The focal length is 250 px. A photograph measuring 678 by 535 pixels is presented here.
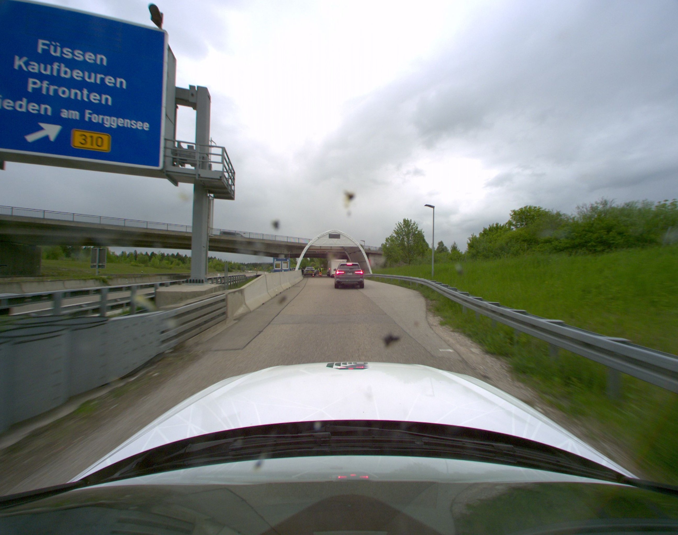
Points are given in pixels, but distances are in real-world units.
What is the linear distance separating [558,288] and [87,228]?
159 feet

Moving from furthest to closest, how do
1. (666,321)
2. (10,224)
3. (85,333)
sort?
(10,224) > (666,321) > (85,333)

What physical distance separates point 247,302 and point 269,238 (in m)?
42.0

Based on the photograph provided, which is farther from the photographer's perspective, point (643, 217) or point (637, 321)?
point (643, 217)

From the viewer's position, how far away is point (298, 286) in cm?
1975

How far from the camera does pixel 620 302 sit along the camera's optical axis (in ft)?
18.4

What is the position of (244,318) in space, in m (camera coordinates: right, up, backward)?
(-2.98, -1.55, -7.63)

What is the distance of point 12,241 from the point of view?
1371 inches

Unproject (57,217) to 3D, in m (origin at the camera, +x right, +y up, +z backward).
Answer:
(-36.40, 6.07, -32.23)

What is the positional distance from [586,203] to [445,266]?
32.6 ft

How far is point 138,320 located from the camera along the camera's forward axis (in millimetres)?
3697

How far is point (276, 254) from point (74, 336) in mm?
55351

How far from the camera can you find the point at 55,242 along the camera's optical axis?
40325 millimetres

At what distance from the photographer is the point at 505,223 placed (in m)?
31.9

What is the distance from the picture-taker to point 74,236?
3445 cm

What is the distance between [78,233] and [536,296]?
50266 millimetres

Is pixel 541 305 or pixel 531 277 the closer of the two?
pixel 541 305

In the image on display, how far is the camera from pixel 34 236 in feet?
107

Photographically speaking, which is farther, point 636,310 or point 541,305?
point 541,305

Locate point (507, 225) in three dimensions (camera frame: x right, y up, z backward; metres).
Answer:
(20.62, 5.01, -31.93)

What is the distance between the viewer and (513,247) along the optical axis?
67.9 feet

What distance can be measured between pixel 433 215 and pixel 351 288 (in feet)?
31.0

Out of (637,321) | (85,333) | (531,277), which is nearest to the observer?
(85,333)
